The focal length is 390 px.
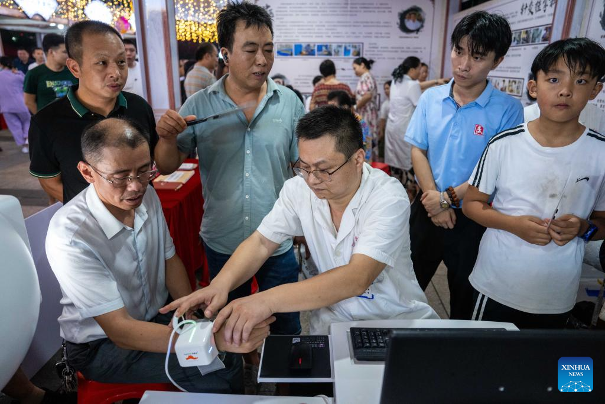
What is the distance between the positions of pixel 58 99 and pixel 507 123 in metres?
2.06

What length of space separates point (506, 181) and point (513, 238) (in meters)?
0.21

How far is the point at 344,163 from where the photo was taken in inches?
49.4

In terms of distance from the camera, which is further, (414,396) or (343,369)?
(343,369)

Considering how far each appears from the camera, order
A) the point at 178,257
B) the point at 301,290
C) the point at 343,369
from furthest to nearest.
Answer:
1. the point at 178,257
2. the point at 301,290
3. the point at 343,369

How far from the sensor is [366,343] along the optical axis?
1023 mm

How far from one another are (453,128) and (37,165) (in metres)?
1.86

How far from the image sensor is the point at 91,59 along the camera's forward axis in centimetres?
168

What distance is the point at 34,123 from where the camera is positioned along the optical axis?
5.48ft

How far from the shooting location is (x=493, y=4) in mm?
4062

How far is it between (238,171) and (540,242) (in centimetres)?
119

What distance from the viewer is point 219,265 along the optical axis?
5.89 ft

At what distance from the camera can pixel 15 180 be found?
554cm

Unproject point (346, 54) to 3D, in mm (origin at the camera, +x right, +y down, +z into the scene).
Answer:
(626, -2092, 5484)

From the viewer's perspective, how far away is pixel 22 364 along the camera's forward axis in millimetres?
1841

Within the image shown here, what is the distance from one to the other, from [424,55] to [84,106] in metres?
4.96

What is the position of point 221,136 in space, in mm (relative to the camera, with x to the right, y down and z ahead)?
(-350, -282, 1675)

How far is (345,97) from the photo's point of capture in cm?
357

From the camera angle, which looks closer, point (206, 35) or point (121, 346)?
point (121, 346)

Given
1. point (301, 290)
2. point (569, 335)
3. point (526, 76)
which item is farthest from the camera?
point (526, 76)

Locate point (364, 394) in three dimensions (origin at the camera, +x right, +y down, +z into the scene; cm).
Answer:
(14, 44, 89)

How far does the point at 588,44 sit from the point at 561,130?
28 centimetres

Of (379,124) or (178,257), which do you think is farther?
(379,124)
